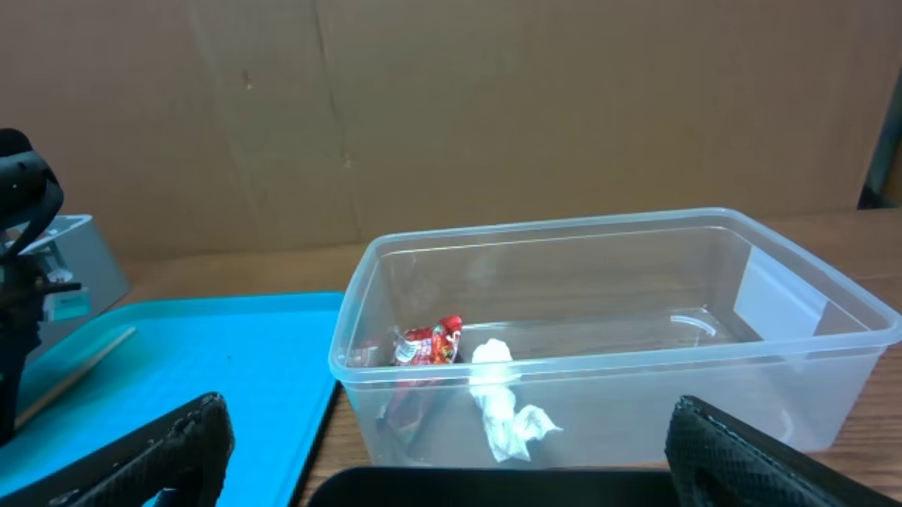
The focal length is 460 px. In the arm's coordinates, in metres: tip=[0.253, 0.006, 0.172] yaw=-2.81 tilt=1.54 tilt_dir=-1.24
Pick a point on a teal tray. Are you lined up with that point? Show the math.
Teal tray: pixel (240, 347)
Going straight down, the gripper lands: below the image
Gap right in the image ≈ -0.221 m
Gap up in the image ≈ 0.288 m
Image right, in the arm's axes = (cos(yaw), sin(yaw)) = (cos(-2.81), sin(-2.81)) = (-0.946, -0.326)
Image up, in the arm's axes = (-sin(yaw), cos(yaw)) = (0.326, -0.946)
Move = gap right · image right + gap up · image up = -0.221 · (-0.946, -0.326) + 0.288 · (0.326, -0.946) = (0.303, -0.200) m
Goal = tip + move = (0.253, 0.006) + (0.303, -0.200) = (0.556, -0.194) m
Length of the move = √(0.303² + (-0.200)²) = 0.363 m
Lined up (within 0.02 m)? 0.363 ≥ 0.02, so no
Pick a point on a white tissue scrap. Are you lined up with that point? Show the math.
White tissue scrap: pixel (512, 428)
Going straight down, the gripper lands: below the image
Gap right in the image ≈ 0.026 m
Gap up in the image ≈ 0.133 m
Image right, in the arm's axes = (cos(yaw), sin(yaw)) = (cos(-2.81), sin(-2.81)) = (-0.946, -0.326)
Image up, in the arm's axes = (-sin(yaw), cos(yaw)) = (0.326, -0.946)
Move = gap right · image right + gap up · image up = 0.026 · (-0.946, -0.326) + 0.133 · (0.326, -0.946) = (0.019, -0.134) m
Goal = tip + move = (0.253, 0.006) + (0.019, -0.134) = (0.272, -0.128) m
Length of the move = √(0.019² + (-0.134)²) = 0.135 m
Lined up (within 0.02 m)? 0.135 ≥ 0.02, so no
